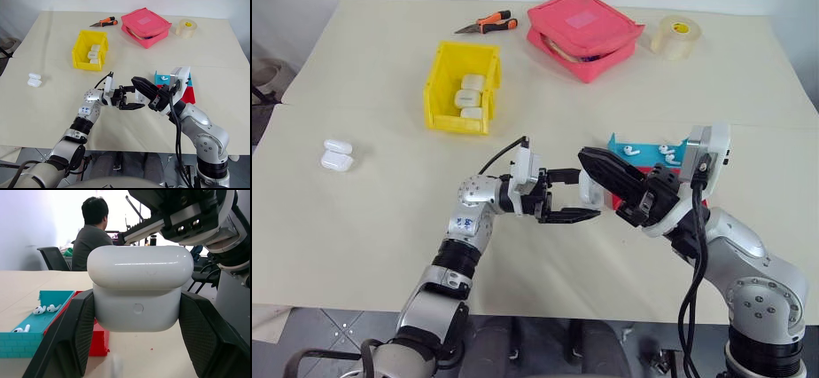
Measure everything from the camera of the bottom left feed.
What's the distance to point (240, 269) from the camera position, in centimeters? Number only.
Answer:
21.8
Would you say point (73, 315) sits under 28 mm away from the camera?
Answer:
nope
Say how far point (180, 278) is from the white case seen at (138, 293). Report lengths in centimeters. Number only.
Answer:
2.3
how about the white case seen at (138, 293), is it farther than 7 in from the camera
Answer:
nope
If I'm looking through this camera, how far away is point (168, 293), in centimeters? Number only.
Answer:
8.3
